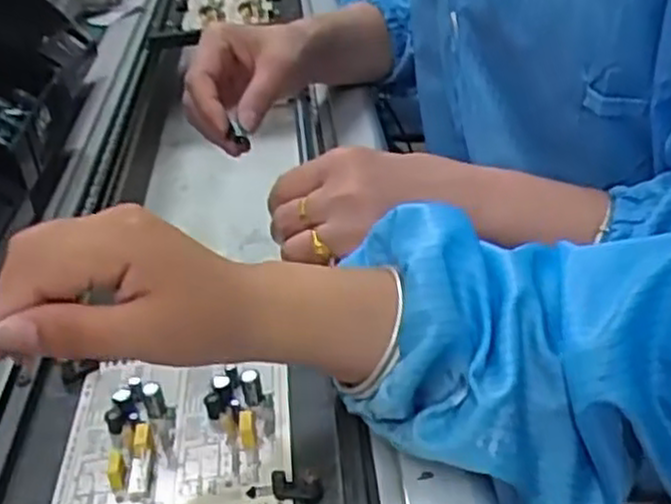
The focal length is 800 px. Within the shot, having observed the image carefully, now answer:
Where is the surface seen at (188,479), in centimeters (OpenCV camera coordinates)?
(-6.5, 10.1, 35.9)

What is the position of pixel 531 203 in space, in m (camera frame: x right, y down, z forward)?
(0.117, -0.029, 0.472)

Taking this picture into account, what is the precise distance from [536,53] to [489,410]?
0.270 meters

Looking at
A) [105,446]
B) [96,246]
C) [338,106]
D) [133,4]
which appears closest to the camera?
[96,246]

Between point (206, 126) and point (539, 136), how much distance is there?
22.5cm

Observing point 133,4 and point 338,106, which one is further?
point 133,4

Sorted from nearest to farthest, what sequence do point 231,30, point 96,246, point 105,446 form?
1. point 96,246
2. point 105,446
3. point 231,30

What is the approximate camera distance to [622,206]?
45.1 cm

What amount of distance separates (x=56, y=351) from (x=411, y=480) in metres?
0.151

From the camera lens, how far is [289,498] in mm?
340

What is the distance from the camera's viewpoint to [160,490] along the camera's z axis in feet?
1.163

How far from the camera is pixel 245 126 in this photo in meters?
0.550

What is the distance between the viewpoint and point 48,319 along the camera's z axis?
0.920 ft

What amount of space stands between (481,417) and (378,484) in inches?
2.27

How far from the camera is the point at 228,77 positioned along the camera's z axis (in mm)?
597

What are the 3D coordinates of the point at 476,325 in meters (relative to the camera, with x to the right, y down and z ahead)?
(0.060, 0.031, 0.336)

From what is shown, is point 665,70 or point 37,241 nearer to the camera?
point 37,241

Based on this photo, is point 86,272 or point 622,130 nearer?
point 86,272

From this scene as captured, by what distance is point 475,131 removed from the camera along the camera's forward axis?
1.722ft

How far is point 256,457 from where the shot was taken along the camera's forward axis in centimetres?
36.3

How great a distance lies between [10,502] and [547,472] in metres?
0.239

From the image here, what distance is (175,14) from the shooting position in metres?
0.920

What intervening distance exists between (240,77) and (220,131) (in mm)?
63
